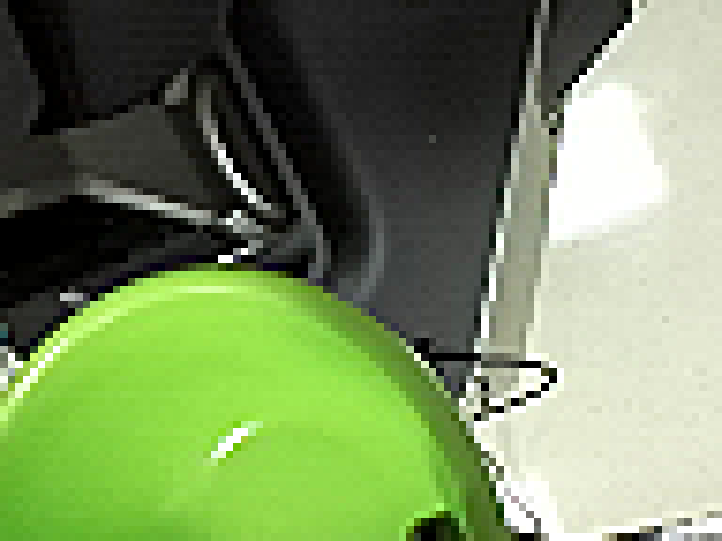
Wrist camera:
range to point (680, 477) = 30.6 inches
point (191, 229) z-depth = 16.2 inches
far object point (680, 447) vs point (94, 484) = Point (680, 447)
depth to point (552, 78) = 18.8 inches
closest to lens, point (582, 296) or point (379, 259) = Point (379, 259)
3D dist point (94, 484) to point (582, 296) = 25.9 inches
